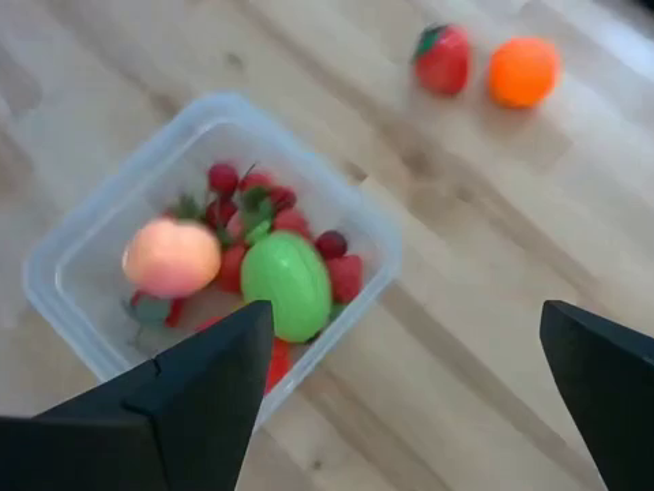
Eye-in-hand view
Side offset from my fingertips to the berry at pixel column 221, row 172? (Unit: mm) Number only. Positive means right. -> -121
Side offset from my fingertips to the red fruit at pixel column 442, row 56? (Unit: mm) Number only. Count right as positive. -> 36
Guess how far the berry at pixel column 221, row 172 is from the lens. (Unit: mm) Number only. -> 310
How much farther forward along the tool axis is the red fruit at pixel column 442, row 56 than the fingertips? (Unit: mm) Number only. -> 255
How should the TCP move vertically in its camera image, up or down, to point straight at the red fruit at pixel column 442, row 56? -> up
